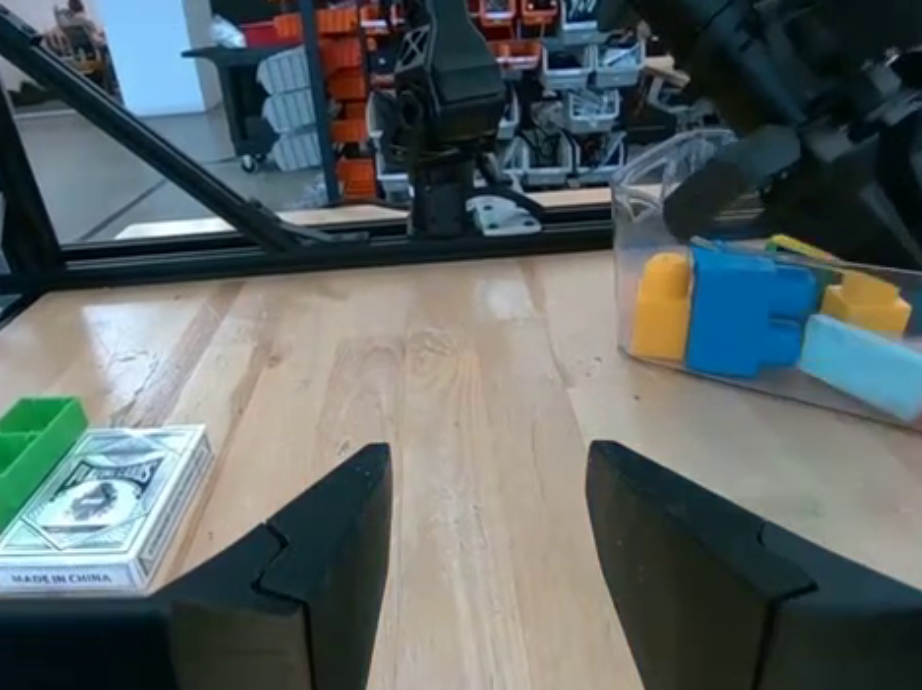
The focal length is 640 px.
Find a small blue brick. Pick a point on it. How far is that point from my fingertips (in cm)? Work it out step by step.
Where the fingertips would meet: pixel (488, 464), depth ≈ 10.9 cm
Small blue brick: pixel (862, 362), depth ≈ 32.0 cm
Ahead = object depth - fingertip depth = 32.0 - 10.9 = 21.1 cm
Right of the fingertips ≈ 21.1 cm
Down from the fingertips ≈ -1.5 cm
Distance = sqrt(ahead^2 + right^2 + down^2) = sqrt(21.1^2 + 21.1^2 + (-1.5)^2) = 29.9 cm
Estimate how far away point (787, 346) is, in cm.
34.1
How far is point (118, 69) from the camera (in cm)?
461.7
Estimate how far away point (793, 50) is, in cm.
28.2
